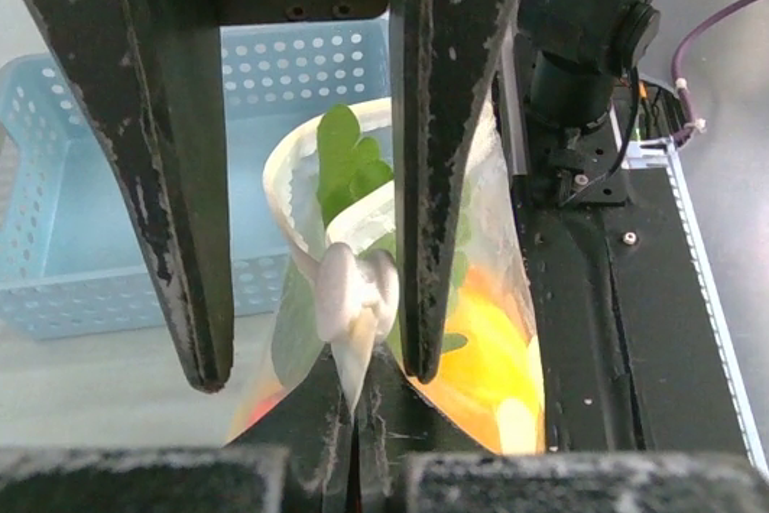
> How far should I advance the hand so its fingertips are level with the blue basket at (39, 262)?
About 0.21 m.
> Is the blue basket at (39, 262) positioned to the left or right of the gripper in this frame?
Left.
